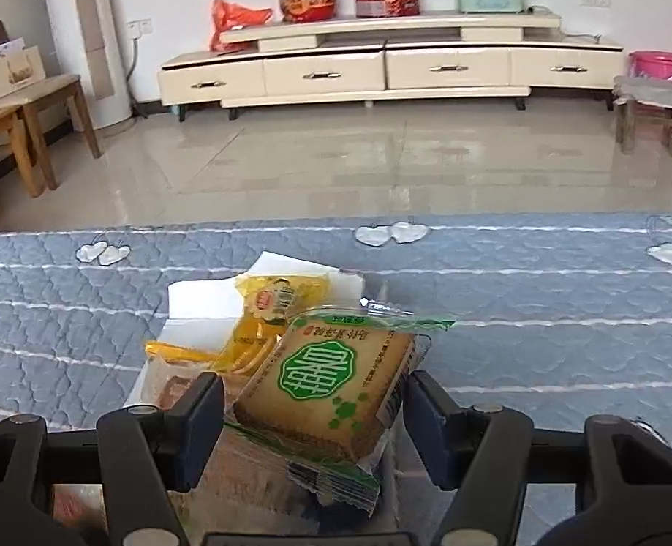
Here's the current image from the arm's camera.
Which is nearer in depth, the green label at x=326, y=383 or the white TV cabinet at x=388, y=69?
Going with the green label.
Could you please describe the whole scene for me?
A black gripper is holding a clear packaged snack with a green printed design, above a container with other packaged items, including a yellow one. Below them is a blue-grey quilted cover with white stripes and heart shapes. In the background there is a shiny tiled floor, a long cream cabinet with drawers, and some wooden furniture at the sides.
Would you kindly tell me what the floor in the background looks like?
It is a shiny, light beige tiled floor.
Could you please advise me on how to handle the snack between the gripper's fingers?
Hold it gently with light pressure so the soft-looking food inside isn't crushed.
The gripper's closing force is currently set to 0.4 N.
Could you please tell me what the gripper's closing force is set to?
It is set to 0.4 N.
